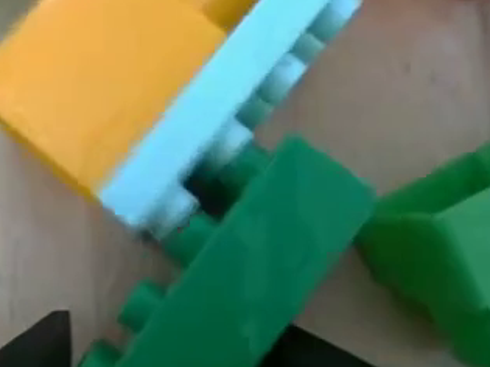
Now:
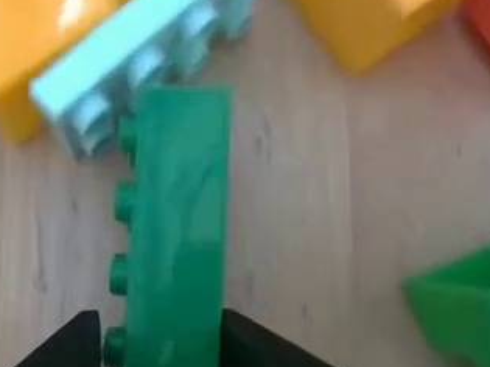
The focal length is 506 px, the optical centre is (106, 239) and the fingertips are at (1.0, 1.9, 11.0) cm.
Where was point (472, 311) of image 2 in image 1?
[418, 241]
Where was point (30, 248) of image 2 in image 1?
out of view
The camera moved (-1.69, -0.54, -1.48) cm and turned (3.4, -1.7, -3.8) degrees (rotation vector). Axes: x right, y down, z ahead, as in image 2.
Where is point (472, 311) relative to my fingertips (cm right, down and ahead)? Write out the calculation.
Match in image 1: (418, 241)
Lens distortion: small
With the camera's turn undone = (418, 241) rotated by (-3.4, 1.7, 3.8) degrees = (438, 293)
Parallax in x = 438 - 472 = -34 px
Pixels from centre = 438 - 106 = 332 px
Depth = (focal length * move right - pixels from centre * move ahead) / parallax = (506 * (-1.69) - 332 * (-1.48)) / (-34) = (-855.14 - (-491.36)) / (-34) = -363.78 / (-34) = 10.7 cm
Right of the camera = (x - centre x) * depth / focal length = (472 - 106) * 10.7 / 506 = 7.7 cm
Down from the camera = (y - centre y) * depth / focal length = (311 - 239) * 10.7 / 506 = 1.5 cm
From the fingertips = (right, down, depth) - fingertips = (7.7, 1.5, 10.7) - (1.0, 1.9, 11.0) = (6.7, -0.4, -0.3) cm
If I closed now, would that point be between the fingertips? no
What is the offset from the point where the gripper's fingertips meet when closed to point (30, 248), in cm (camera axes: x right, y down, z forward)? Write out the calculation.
Match in image 1: out of view, so can't triangulate
Depth by eye ~ 13.6 cm
Right of the camera = (x - centre x) * depth / focal length = (30 - 106) * 13.6 / 506 = -2.0 cm
Down from the camera = (y - centre y) * depth / focal length = (248 - 239) * 13.6 / 506 = 0.2 cm
From the fingertips = (right, down, depth) - fingertips = (-2.0, 0.2, 13.6) - (1.0, 1.9, 11.0) = (-3.0, -1.7, 2.6) cm
If I closed now, would that point be between the fingertips? no
